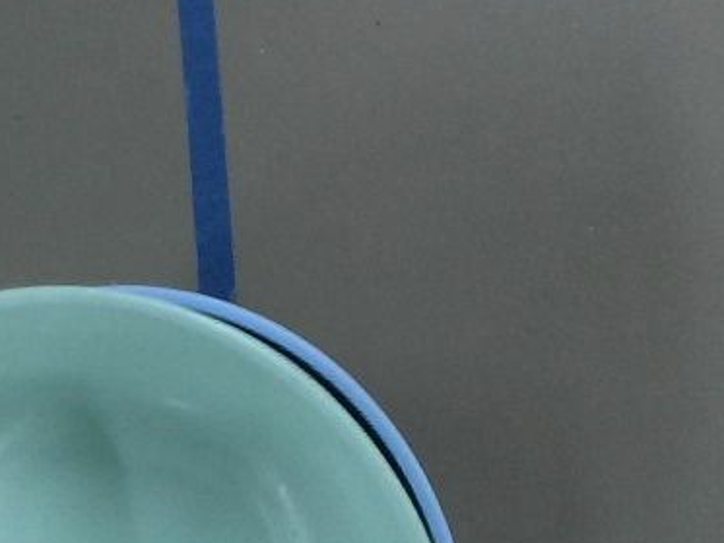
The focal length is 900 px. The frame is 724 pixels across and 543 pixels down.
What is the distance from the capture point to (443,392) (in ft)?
0.847

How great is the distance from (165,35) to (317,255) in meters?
0.080

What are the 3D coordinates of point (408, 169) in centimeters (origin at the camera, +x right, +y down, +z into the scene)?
(1.4, -3.0, 26.0)

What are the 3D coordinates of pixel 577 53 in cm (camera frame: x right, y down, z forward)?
(6.2, -6.3, 25.4)

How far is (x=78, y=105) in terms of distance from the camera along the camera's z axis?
0.267 m

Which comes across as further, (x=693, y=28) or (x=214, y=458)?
(x=693, y=28)

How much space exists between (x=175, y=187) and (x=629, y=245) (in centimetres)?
13.3

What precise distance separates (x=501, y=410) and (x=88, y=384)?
0.115 metres

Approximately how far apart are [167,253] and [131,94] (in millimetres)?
49

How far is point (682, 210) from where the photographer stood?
250 mm

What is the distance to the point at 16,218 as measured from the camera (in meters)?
0.269

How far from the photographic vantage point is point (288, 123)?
263 millimetres

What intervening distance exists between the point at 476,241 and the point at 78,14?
13.8 cm

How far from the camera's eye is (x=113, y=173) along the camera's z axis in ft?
0.876

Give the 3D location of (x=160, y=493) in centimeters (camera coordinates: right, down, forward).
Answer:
(-4.7, 5.1, 21.2)

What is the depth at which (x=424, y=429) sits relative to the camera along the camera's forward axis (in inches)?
10.16

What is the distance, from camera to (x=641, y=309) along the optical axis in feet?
0.823

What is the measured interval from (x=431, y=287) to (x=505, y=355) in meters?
0.028

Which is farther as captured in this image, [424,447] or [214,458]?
[424,447]

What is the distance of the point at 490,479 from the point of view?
0.842ft
